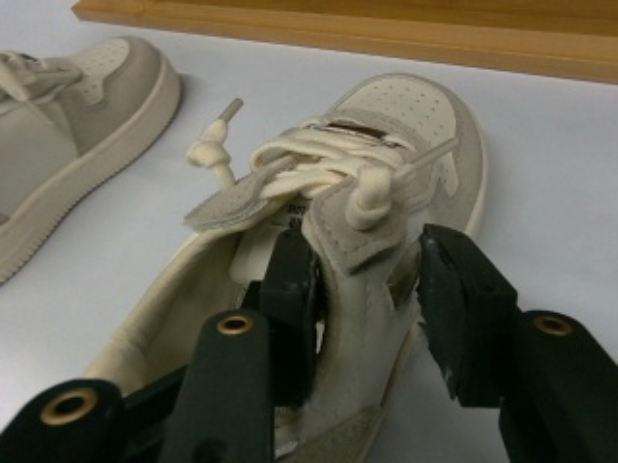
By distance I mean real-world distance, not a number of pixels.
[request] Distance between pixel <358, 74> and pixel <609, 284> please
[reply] 6.1 inches.
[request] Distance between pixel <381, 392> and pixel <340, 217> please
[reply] 1.7 inches.
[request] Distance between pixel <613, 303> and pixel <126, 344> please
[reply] 5.5 inches.
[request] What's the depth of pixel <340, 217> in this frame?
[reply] 3.5 inches.
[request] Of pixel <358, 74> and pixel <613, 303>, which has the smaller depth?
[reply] Pixel <613, 303>.
